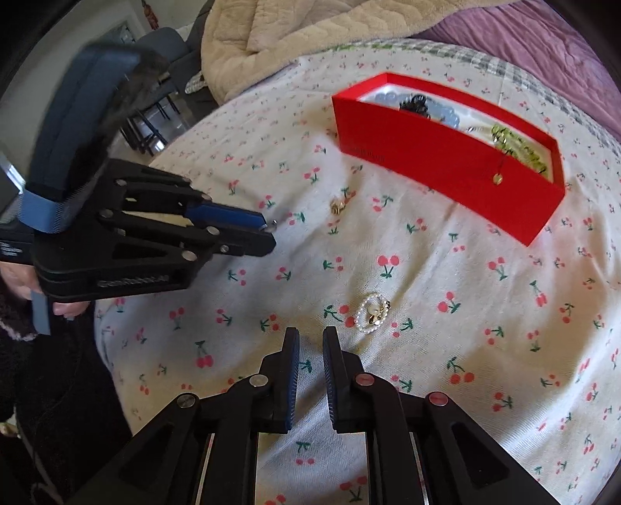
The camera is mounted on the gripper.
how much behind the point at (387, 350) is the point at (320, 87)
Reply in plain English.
Roughly 150 millimetres.
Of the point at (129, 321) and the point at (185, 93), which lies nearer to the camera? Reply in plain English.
The nearer one is the point at (129, 321).
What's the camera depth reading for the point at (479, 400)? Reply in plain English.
The point at (479, 400) sits about 84 millimetres away.
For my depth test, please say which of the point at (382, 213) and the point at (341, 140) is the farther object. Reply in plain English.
The point at (341, 140) is the farther one.
